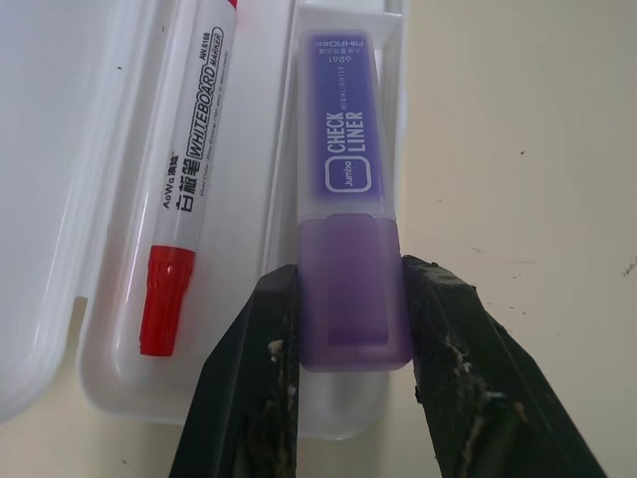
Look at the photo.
> If I'm looking through this camera, how far away is the spot at column 350, row 39? (in cm) No need to be exact.
12 centimeters
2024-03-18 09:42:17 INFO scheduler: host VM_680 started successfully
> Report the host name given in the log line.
VM_680
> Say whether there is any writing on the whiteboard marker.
Yes, there is.
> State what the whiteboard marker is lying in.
The whiteboard marker is lying in a white plastic case.
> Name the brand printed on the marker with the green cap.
The cap is red; the brand is AoWa.
> the depth at the purple highlighter seen at column 350, row 223? (in cm) No need to be exact.
9 centimeters
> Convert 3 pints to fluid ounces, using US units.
48 US fluid ounces
